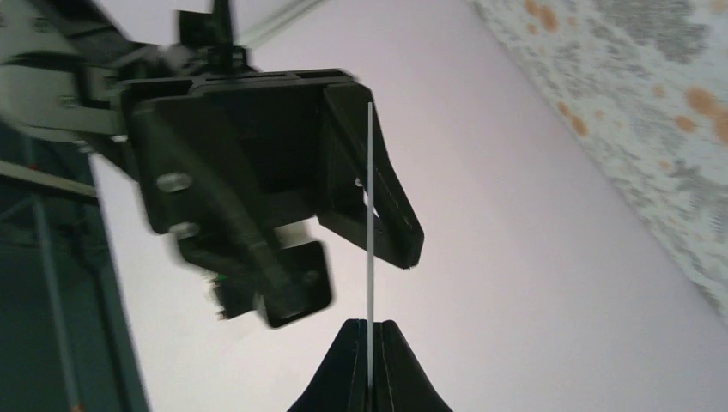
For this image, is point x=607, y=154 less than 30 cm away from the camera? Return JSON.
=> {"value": false}
